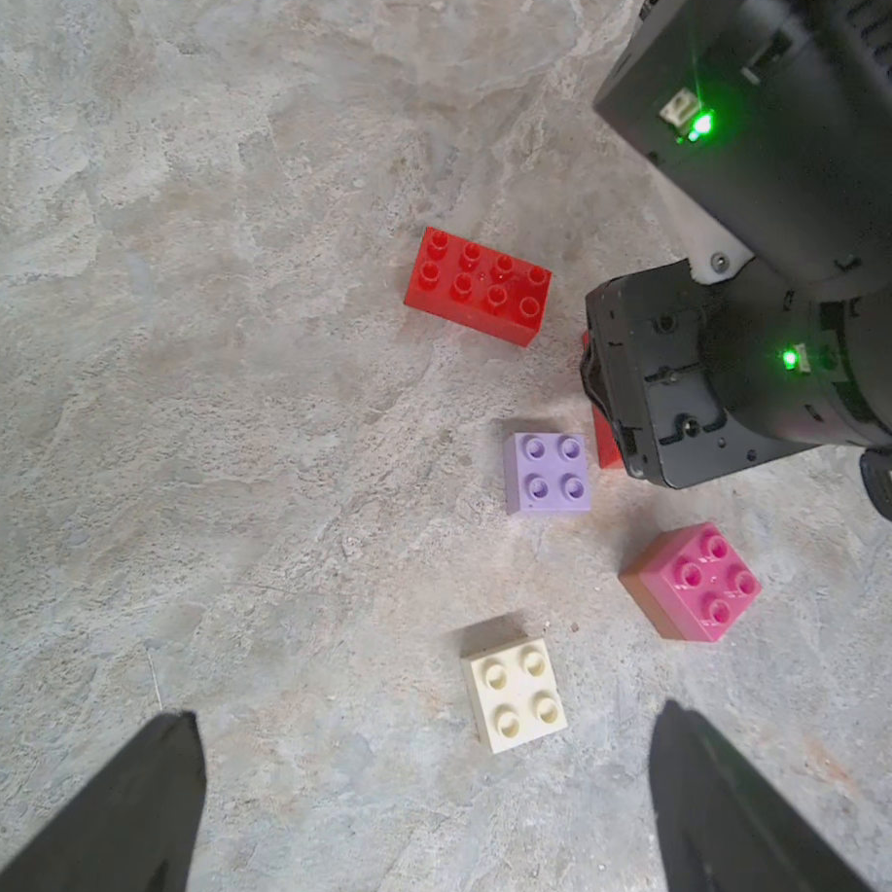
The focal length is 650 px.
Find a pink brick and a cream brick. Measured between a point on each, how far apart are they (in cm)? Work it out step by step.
Pink brick: pixel (700, 583), depth ≈ 24.8 cm
Cream brick: pixel (517, 693), depth ≈ 24.7 cm
Offset in the image plane ≈ 7.9 cm
Depth offset = 24.8 − 24.7 = 0.1 cm
Distance = √(offset in the image plane² + depth offset²) = √(7.9² + 0.1²) = 7.9 cm
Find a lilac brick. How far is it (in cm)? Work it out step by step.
Position in the image: (545, 473)
Edges: (505, 473), (588, 473)
Size in the image = 588 − 505 = 83 px
Physical size ≈ 3.5 cm
Distance from the camera = focal length × physical size ÷ size in the image = 650 × 3.5 ÷ 83 = 27.4 cm
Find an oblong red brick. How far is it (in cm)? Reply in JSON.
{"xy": [477, 285], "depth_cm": 29.1}
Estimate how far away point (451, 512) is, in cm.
27.7
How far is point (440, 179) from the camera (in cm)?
32.5
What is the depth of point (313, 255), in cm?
30.2
